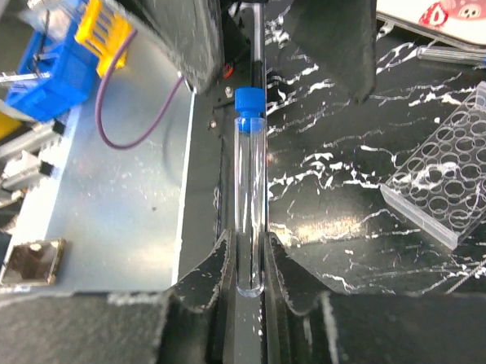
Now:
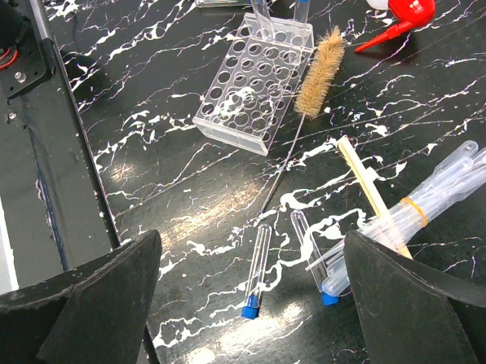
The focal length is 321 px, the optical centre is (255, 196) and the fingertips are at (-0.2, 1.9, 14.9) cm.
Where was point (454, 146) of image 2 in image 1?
out of view
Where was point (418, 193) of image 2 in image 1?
out of view
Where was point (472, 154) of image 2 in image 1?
out of view
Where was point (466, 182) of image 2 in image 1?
out of view
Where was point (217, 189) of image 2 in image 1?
[381, 263]
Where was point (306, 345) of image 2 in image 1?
out of view
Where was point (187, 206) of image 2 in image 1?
[344, 268]
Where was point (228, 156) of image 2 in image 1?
[406, 233]
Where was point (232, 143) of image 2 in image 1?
[415, 221]
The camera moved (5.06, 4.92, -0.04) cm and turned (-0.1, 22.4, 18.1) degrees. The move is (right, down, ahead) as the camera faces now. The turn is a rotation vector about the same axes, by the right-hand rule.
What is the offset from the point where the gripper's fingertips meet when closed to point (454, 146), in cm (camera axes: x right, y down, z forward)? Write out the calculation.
Same point in image 1: out of view, so can't triangulate
Estimated depth ≈ 28.5 cm
Right of the camera ≈ 18.0 cm
Down from the camera ≈ -4.5 cm
From the fingertips = (right, down, depth) − fingertips = (18.0, -4.5, 28.5) − (-0.2, 1.9, 14.9) = (18.2, -6.4, 13.6) cm
Between the fingers? no
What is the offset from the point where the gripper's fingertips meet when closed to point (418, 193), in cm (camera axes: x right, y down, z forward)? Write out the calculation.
Same point in image 1: out of view, so can't triangulate
Estimated depth ≈ 25.3 cm
Right of the camera ≈ 13.0 cm
Down from the camera ≈ -0.2 cm
From the fingertips = (right, down, depth) − fingertips = (13.0, -0.2, 25.3) − (-0.2, 1.9, 14.9) = (13.2, -2.1, 10.4) cm
Between the fingers? no
